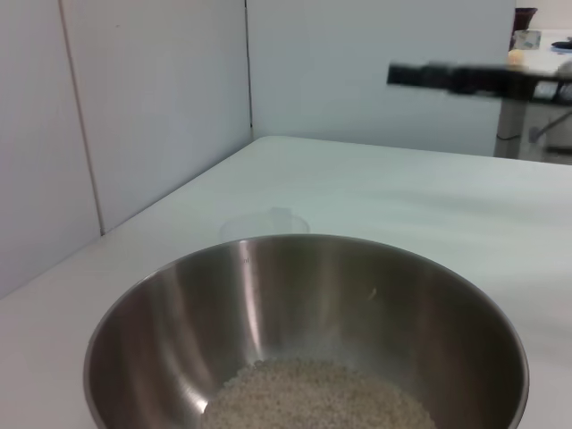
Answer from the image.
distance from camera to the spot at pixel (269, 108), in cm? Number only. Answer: 89.8
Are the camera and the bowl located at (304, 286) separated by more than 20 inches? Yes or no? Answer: No
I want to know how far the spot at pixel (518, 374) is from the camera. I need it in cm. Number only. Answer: 25.6
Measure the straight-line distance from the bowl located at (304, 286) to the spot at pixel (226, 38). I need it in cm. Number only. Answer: 50.9
